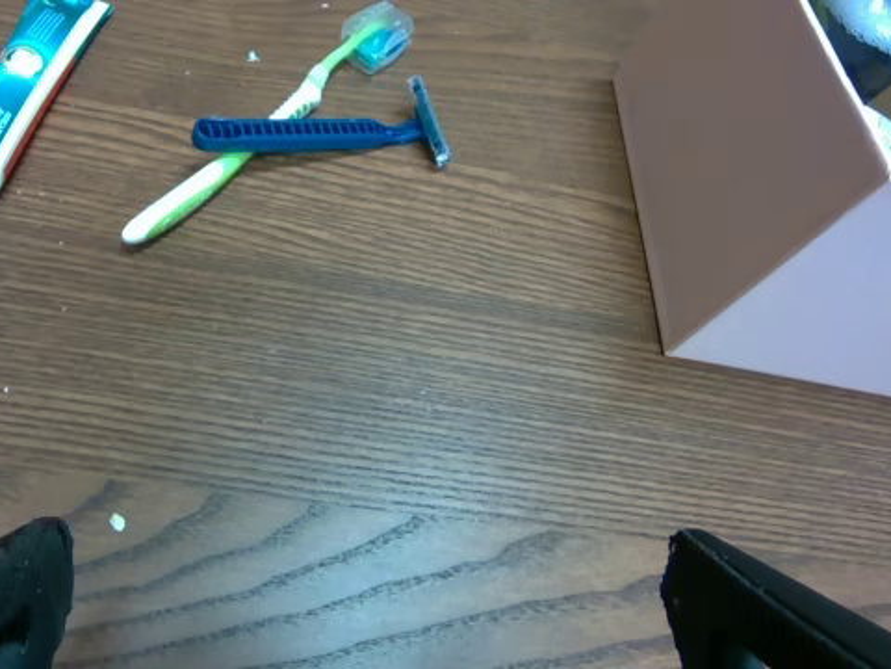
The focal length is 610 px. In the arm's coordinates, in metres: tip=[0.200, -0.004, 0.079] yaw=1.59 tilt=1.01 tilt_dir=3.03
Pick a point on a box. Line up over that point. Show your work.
Box: at (806, 240)
Spot straight below the gripper: (306, 616)
Gap right in the picture ~ 0.140 m
Gap up in the picture ~ 0.101 m
Picture right, in the arm's axes = (cos(yaw), sin(yaw)) = (cos(1.59), sin(1.59)) = (-0.019, 1.000)
Picture up, in the arm's axes = (-sin(yaw), cos(yaw)) = (-1.000, -0.019)
Move = gap right * picture right + gap up * picture up = 0.140 * (-0.019, 1.000) + 0.101 * (-1.000, -0.019) = (-0.104, 0.138) m
Target = tip + move = (0.200, -0.004) + (-0.104, 0.138) = (0.096, 0.134) m
Length of the move = sqrt((-0.104)**2 + 0.138**2) = 0.173 m
Already lined up (within 0.02 m)? 0.173 >= 0.02, so no
